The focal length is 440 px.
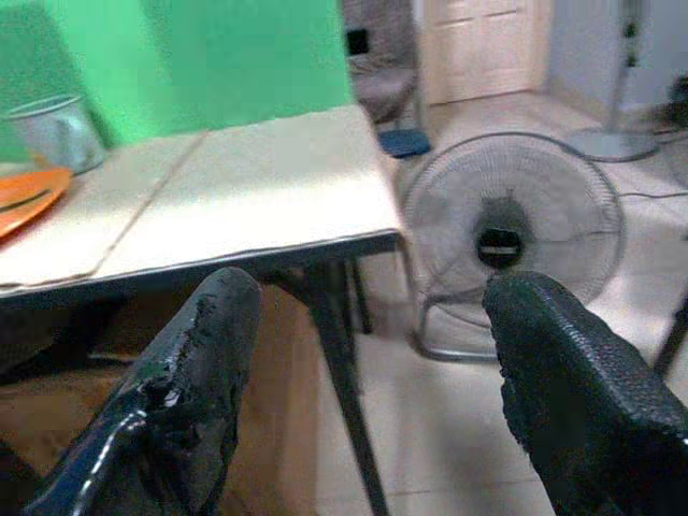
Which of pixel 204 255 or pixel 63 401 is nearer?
pixel 204 255

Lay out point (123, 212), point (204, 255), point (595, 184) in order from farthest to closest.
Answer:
point (595, 184), point (123, 212), point (204, 255)

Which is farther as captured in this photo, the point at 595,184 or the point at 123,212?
the point at 595,184

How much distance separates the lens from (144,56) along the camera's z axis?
55.3 centimetres

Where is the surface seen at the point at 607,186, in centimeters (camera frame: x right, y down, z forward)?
(49.5, -12.5, 82.0)

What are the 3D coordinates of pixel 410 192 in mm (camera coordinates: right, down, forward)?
(144, -131, 958)

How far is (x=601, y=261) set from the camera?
2.952 ft

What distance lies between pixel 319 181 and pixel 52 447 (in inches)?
20.50

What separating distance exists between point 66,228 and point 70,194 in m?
0.10

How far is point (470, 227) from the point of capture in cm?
93.4

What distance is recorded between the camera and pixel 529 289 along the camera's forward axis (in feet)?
0.27

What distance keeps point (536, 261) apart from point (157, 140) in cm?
76.3

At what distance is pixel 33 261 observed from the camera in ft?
1.17

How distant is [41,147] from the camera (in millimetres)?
515

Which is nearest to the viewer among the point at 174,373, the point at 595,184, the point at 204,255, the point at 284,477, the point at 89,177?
the point at 174,373

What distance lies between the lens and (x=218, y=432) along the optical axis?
70mm

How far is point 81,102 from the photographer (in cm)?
54.4

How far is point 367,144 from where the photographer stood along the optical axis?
1.503 feet

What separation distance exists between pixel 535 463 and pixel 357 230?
24.1 centimetres

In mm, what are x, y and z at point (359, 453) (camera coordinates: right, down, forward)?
(19, 250, 548)

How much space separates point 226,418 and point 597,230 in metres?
0.97

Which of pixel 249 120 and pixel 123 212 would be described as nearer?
pixel 123 212

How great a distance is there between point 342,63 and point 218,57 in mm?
156
